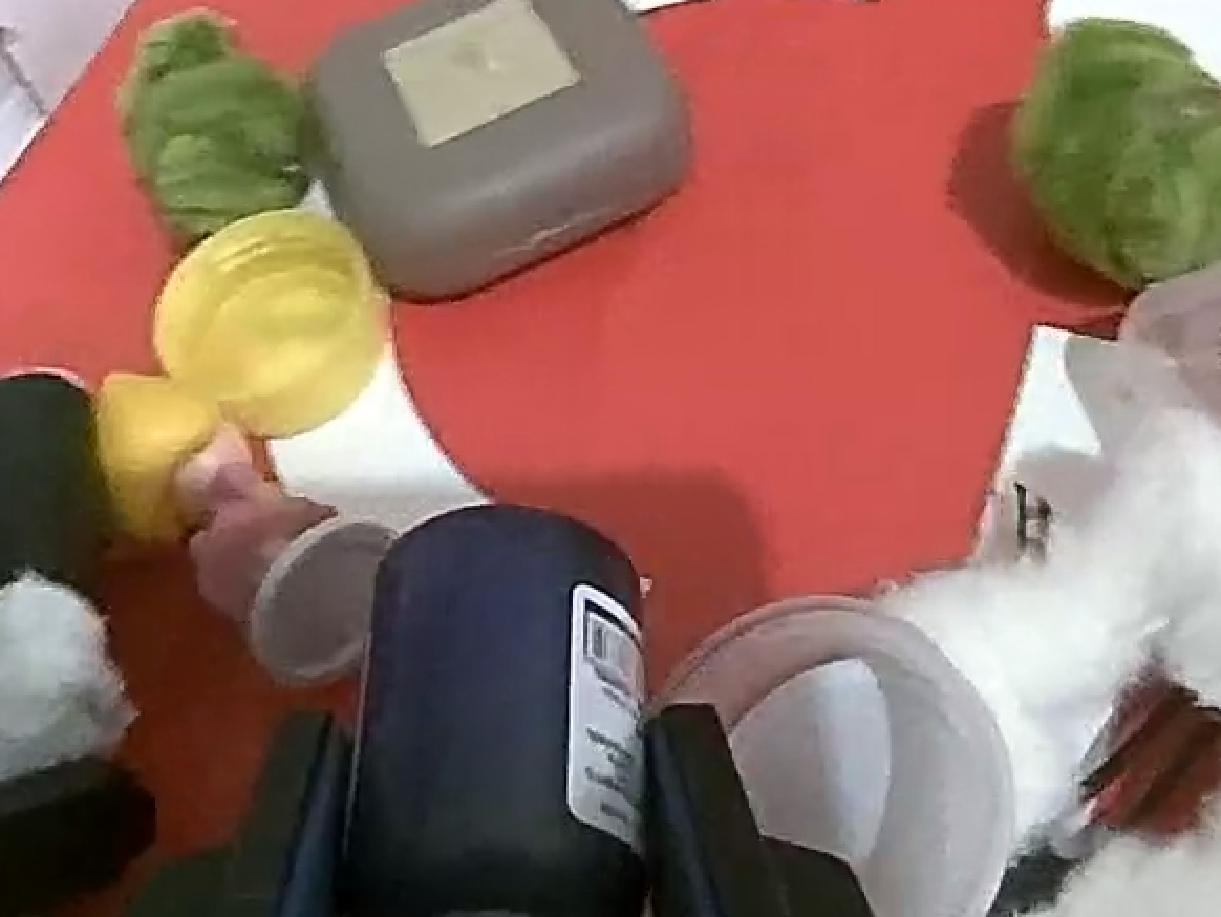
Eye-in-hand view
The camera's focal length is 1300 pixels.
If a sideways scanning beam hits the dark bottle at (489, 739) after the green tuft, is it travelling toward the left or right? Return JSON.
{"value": "right"}
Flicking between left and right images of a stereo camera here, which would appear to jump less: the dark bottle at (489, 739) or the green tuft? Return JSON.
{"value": "the green tuft"}
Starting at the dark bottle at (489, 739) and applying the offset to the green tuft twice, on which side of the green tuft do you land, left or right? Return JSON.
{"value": "left"}
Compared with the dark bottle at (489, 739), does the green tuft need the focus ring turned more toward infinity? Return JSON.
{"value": "yes"}
